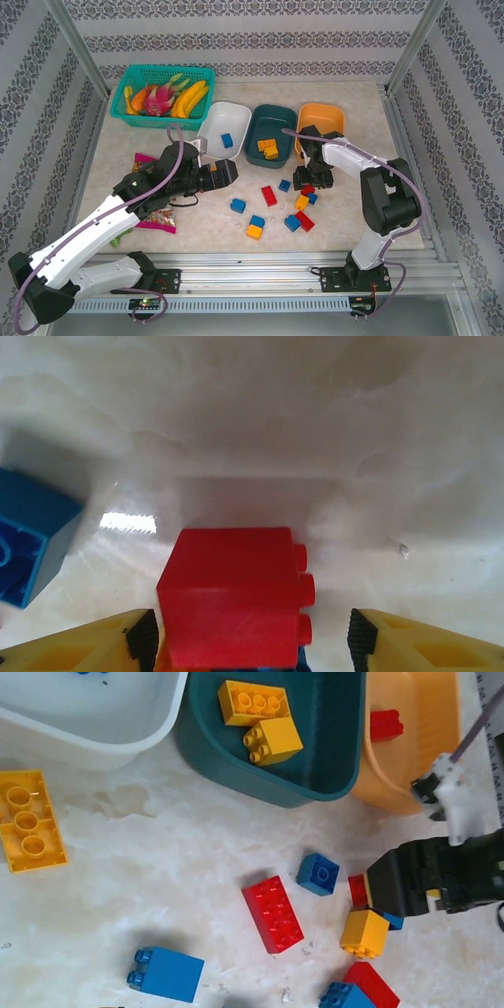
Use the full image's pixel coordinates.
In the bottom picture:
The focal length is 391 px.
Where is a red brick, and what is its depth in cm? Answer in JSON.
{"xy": [387, 724], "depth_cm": 46.7}
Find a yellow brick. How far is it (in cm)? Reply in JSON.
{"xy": [31, 820], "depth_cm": 24.6}
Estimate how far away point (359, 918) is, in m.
0.40
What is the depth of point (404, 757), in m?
0.51
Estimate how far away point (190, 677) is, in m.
0.28
